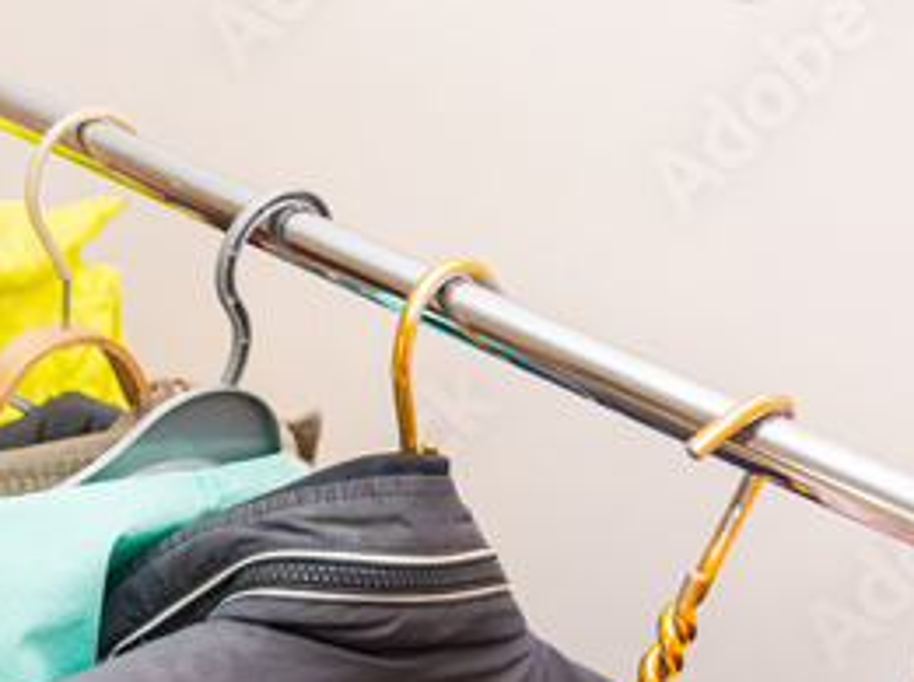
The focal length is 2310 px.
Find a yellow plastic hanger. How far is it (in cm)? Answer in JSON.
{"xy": [670, 617], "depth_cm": 93.3}
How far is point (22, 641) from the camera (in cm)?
93.9
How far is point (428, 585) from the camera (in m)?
0.96
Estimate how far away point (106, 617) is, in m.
0.99
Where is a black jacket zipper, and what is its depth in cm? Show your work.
Pixel: (327, 582)
Edges: (110, 652), (499, 564)
Apparent span = sqrt((499 - 110)**2 + (652 - 564)**2) = 399 px
Physical span ~ 16.3 cm
Distance from the camera = focal length * physical span / apparent span = 2310 * 16.3 / 399 = 94.4 cm
